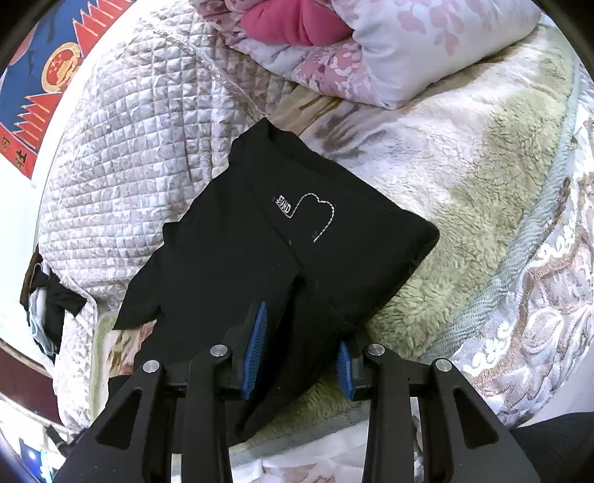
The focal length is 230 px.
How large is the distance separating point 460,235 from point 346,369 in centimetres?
8.4

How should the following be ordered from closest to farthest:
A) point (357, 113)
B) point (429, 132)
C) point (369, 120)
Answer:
point (429, 132) → point (369, 120) → point (357, 113)

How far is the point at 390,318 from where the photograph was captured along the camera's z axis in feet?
0.311

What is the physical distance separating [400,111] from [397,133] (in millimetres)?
42

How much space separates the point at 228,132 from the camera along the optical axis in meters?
0.442

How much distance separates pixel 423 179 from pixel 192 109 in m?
0.481

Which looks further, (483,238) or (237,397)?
(483,238)

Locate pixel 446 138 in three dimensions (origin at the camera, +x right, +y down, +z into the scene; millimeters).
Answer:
(98, -68, 115)

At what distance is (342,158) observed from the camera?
0.186m

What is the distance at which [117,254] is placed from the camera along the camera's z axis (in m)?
0.493

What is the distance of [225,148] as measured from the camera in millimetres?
456

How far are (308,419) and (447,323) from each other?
9.8 cm

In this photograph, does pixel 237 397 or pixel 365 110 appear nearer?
pixel 237 397

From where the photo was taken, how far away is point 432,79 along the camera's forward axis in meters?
0.134

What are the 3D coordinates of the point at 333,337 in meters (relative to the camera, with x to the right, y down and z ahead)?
(0.016, 0.043, 0.095)

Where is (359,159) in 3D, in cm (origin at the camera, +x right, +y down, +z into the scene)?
(4.9, -6.6, 16.9)

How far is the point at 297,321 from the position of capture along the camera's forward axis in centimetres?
11.6

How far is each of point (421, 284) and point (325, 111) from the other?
0.267 metres

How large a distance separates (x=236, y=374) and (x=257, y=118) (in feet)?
1.653

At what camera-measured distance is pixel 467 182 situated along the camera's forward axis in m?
0.099

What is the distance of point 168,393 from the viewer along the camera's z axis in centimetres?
5.9

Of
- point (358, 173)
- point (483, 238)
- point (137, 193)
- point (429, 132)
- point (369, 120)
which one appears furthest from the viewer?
point (137, 193)

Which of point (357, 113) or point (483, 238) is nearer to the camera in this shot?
point (483, 238)
